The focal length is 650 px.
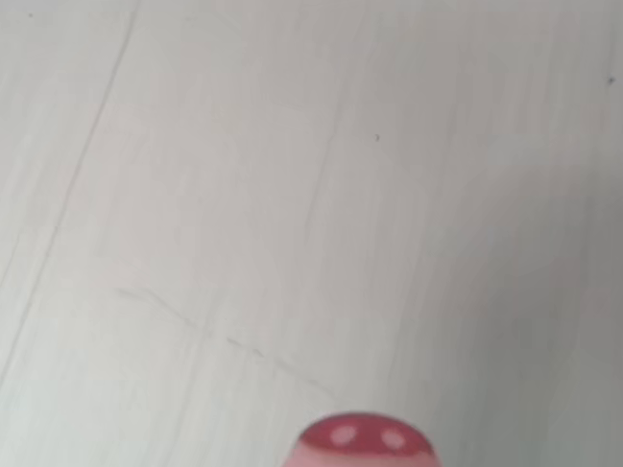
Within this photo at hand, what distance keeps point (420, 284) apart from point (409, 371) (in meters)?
0.02

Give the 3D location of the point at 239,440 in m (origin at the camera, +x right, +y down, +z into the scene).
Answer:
(-0.014, 0.038, 0.128)

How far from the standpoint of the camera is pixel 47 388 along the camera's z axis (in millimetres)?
137

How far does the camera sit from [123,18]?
159mm

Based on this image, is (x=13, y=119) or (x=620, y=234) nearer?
(x=620, y=234)

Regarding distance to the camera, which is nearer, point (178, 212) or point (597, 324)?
point (597, 324)

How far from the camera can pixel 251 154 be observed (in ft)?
0.47

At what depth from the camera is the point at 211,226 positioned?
141 millimetres

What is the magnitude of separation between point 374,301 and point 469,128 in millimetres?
41

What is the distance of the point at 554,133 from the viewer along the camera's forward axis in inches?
5.29

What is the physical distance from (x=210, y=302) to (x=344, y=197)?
35 mm

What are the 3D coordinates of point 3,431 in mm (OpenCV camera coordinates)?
(-61, 38, 136)

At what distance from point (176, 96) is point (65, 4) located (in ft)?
0.13

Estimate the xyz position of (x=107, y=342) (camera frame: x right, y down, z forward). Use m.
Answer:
(-0.042, 0.021, 0.138)

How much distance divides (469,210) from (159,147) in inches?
2.75

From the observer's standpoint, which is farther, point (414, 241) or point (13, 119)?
point (13, 119)

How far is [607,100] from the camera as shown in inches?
5.30

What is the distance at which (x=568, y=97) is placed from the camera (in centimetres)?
13.6

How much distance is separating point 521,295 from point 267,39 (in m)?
0.08

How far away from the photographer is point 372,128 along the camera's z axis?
14.1cm

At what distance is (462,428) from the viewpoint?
0.398 ft
